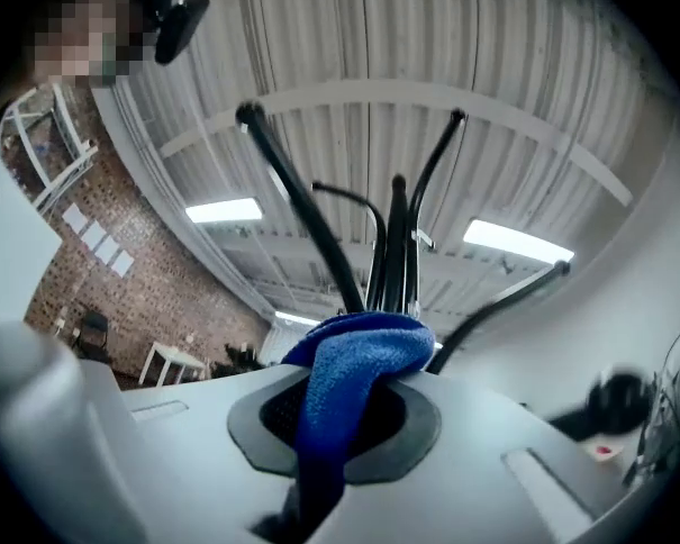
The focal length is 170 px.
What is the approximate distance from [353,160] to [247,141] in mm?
1155

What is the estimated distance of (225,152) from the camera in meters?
1.532

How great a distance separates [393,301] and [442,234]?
6.761 ft

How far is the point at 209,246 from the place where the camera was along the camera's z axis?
249.5 cm

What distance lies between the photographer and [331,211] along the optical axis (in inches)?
77.99

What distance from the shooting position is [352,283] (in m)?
0.119

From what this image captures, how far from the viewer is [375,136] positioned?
3.905 feet

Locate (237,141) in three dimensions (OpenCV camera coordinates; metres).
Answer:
(-1.115, -1.430, 1.414)

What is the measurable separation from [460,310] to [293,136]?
3.967 meters

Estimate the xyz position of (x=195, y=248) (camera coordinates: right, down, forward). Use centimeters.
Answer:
(-260.2, -41.6, 249.7)

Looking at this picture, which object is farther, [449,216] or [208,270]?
[208,270]

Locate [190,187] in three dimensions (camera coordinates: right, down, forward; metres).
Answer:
(-2.410, -1.372, 2.042)

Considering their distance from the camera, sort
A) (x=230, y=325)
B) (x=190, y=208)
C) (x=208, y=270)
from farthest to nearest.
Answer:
(x=230, y=325), (x=208, y=270), (x=190, y=208)

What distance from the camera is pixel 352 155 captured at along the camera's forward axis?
1.383 m

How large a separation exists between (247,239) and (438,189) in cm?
273.2

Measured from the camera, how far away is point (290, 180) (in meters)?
0.102

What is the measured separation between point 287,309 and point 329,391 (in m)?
5.107

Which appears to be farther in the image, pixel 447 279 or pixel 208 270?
pixel 208 270

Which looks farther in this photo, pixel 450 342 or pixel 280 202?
pixel 280 202

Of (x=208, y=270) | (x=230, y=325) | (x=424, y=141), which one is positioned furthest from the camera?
(x=230, y=325)

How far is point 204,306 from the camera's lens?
288.2 cm

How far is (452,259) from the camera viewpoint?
1965 millimetres

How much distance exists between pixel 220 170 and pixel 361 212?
1567 mm
